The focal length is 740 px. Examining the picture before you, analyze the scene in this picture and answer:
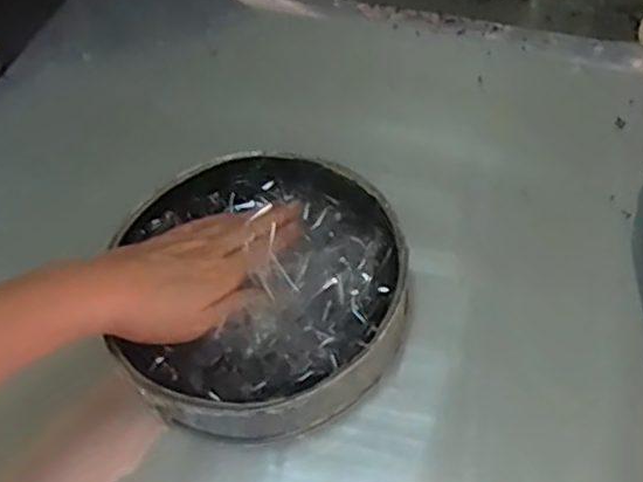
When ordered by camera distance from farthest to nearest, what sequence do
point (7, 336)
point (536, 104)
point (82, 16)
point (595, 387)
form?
1. point (82, 16)
2. point (536, 104)
3. point (595, 387)
4. point (7, 336)

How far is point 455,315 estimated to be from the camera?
504 millimetres

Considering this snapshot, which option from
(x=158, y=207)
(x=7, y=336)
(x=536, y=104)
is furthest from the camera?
(x=536, y=104)

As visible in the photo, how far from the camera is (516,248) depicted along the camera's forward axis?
0.526m

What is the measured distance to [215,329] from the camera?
0.466 metres

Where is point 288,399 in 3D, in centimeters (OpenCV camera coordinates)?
(-1.6, 8.6, 42.4)

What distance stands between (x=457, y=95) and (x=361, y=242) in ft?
0.611

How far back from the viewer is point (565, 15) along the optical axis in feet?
2.295

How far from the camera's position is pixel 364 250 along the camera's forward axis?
19.46 inches

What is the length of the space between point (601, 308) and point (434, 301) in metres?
0.114

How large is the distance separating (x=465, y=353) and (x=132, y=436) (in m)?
0.236

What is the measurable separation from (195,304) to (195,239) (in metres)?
0.056

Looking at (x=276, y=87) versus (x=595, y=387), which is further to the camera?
(x=276, y=87)

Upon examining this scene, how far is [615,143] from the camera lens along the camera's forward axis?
56.1cm

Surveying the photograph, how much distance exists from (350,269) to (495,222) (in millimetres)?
127

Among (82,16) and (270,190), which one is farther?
(82,16)

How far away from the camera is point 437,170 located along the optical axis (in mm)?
564

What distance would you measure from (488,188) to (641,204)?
11.7 centimetres

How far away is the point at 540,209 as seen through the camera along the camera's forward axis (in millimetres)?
538

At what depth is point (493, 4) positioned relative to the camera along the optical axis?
0.707 m

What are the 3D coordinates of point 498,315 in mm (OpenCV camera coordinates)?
(123, 51, 502)

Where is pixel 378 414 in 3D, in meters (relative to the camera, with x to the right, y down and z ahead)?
(0.037, 0.107, 0.469)
